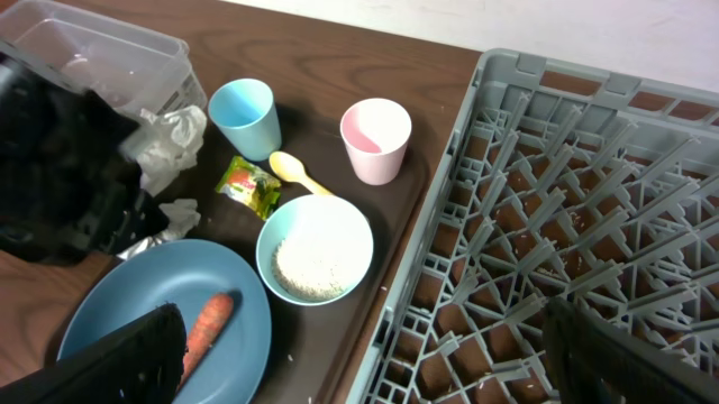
The axial distance from the jaws to the bowl at pixel (x=318, y=218) is 29 cm.
Straight-line range from the fingertips to the carrot at pixel (x=216, y=312): 32 cm.
The lateral shift required before the jaws line up with the bowl at pixel (x=318, y=218) is 4 cm left.
